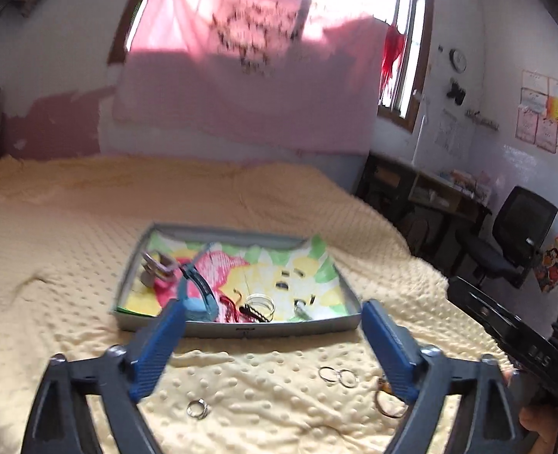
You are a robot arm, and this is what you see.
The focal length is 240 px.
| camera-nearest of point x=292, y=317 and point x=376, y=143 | Point x=292, y=317. |
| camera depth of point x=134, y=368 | 0.058 m. |
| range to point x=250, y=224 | 0.702 m. |
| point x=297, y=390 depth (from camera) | 0.207 m. |
